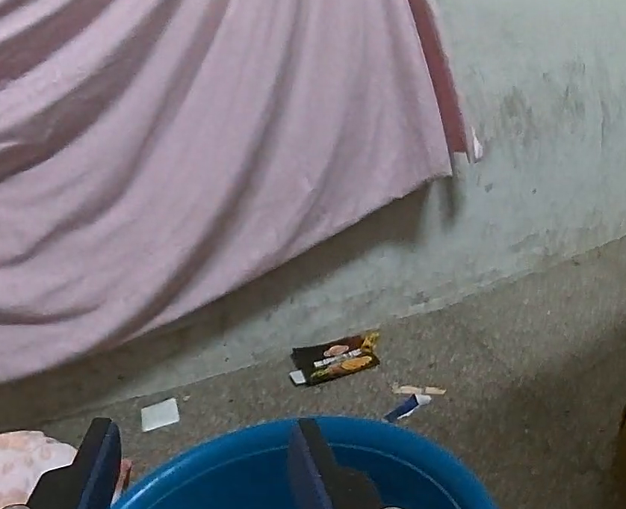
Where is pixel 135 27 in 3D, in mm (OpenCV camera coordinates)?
(-327, -474, 805)

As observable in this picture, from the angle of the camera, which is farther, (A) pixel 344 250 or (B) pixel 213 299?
(A) pixel 344 250

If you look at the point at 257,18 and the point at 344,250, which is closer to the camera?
the point at 257,18

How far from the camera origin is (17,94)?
0.779 metres

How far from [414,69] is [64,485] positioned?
3.360 ft

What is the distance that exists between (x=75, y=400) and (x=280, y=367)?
0.560 m

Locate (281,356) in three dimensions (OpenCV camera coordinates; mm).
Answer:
(-77, 265, 1175)

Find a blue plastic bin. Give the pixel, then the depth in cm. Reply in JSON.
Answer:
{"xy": [449, 486], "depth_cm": 23.2}

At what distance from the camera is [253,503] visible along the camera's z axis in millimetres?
303

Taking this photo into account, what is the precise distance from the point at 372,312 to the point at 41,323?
2.696ft

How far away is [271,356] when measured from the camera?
1171mm

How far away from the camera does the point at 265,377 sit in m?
1.113

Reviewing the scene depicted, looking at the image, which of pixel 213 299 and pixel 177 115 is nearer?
pixel 177 115

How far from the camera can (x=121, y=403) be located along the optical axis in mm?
1088

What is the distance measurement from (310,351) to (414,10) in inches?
34.26

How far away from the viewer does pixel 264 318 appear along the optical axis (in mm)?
1129

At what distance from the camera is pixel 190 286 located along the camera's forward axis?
38.20 inches

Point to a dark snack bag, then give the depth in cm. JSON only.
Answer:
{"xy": [337, 359], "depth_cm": 112.2}

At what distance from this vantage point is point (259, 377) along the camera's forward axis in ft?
3.665
